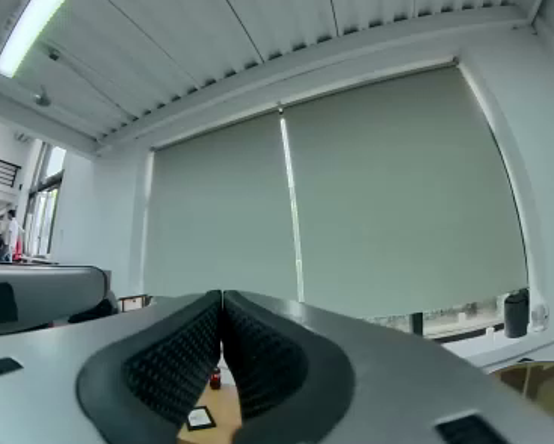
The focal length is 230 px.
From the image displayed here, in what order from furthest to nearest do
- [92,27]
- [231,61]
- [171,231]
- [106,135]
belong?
[106,135]
[171,231]
[231,61]
[92,27]

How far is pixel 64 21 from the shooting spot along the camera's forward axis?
89.2cm

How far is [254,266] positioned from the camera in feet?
6.802

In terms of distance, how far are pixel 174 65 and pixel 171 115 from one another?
63.3 cm

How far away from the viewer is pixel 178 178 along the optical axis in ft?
8.057

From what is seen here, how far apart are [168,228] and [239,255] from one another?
944mm

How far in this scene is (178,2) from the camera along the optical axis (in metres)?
1.139

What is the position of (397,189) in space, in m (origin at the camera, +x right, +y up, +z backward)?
(0.988, 0.233, -1.817)

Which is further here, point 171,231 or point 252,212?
point 171,231

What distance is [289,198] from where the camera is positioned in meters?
2.063

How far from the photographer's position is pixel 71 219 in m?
2.790

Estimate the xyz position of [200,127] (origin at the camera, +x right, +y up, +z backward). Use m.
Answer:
(-0.858, 1.074, -2.339)

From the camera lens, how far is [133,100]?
211.0 centimetres

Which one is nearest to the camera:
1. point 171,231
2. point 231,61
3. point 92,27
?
point 92,27

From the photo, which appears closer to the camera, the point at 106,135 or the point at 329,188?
the point at 329,188

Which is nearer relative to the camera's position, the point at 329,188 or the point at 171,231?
the point at 329,188

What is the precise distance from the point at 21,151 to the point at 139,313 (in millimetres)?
8400

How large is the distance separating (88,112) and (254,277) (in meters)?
2.914

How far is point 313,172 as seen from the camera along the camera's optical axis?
79.94 inches

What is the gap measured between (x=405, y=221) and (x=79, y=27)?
3.199 metres

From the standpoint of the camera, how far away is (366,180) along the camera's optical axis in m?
1.893

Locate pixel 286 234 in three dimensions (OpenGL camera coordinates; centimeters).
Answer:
(8.0, -11.2, -202.9)

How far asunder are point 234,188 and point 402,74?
201.0 cm
